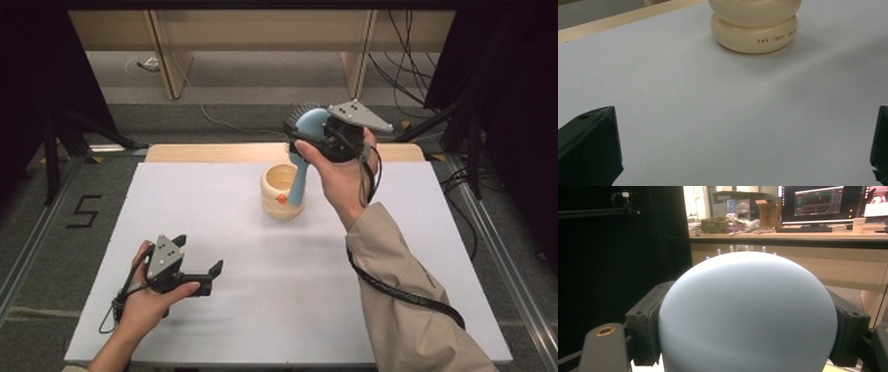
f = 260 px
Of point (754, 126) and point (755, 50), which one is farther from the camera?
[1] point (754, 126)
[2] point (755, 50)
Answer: 2
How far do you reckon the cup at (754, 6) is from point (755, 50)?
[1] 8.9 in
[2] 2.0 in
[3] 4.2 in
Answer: 2
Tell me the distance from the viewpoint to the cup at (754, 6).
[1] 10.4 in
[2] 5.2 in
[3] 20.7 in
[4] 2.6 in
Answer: 1
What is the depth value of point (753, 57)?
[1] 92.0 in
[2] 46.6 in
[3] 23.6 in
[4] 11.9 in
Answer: 4
